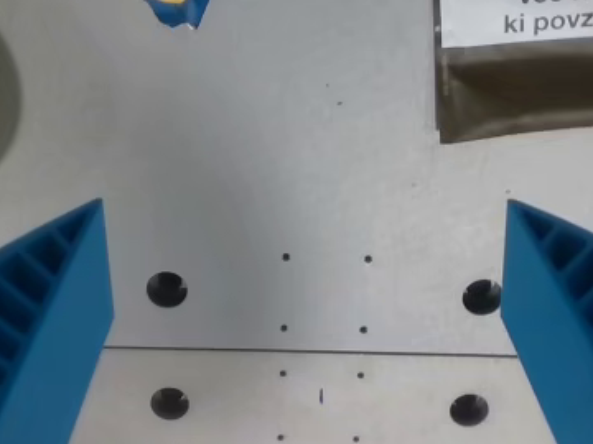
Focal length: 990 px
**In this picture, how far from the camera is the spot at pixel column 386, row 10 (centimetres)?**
Around 38.8cm.

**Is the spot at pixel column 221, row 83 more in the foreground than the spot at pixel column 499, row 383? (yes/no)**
Yes

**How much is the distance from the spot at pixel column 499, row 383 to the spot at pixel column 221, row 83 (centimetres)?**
19.1cm or so.

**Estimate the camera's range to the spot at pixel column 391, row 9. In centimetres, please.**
38.7cm, roughly.

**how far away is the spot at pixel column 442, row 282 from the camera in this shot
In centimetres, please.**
It's roughly 43.9cm from the lens.

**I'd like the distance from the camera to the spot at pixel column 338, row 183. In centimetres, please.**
I'd estimate 41.9cm.

